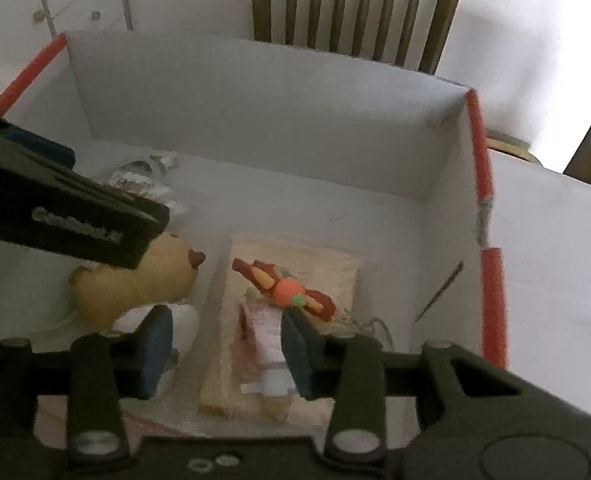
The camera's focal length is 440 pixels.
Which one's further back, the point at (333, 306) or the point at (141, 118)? That's the point at (141, 118).
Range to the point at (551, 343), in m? Roughly 0.271 meters.
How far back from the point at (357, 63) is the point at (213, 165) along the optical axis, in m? Roughly 0.086 meters farther from the camera.
